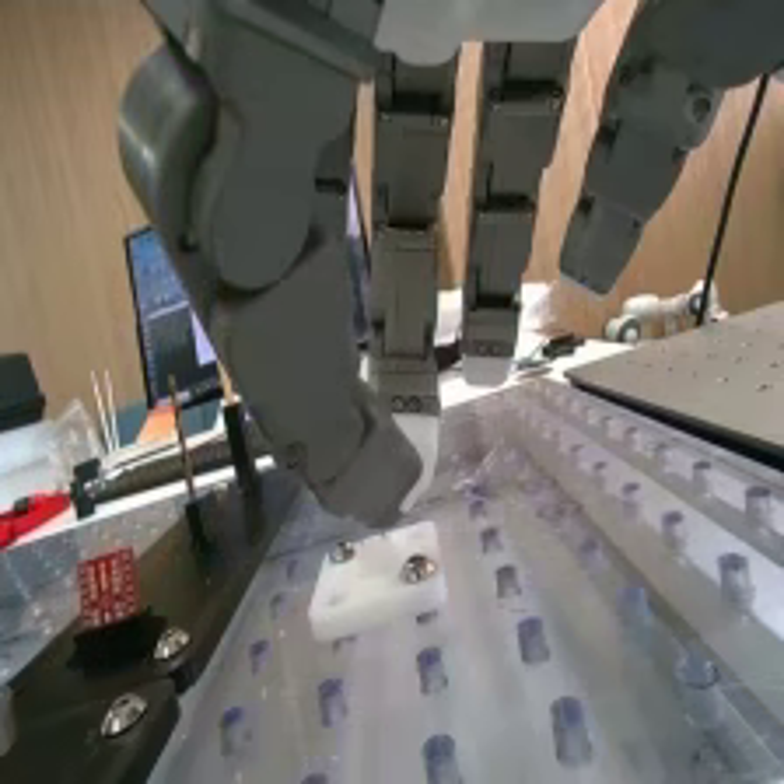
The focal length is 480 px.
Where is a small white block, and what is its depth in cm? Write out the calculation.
Position in the image: (376, 582)
Endpoints: (314, 598), (439, 565)
Apparent size = √((439 − 314)² + (598 − 565)²) = 129 px
Real size ≈ 3.8 cm
Depth = focal length × real size / apparent size = 480 × 3.8 / 129 = 14.1 cm
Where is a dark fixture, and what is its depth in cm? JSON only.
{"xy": [218, 568], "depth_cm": 18.8}
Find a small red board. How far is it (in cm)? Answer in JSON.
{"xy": [110, 586], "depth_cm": 15.5}
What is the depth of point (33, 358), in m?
2.798
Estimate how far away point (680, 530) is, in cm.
13.3
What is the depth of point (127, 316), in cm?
276.2
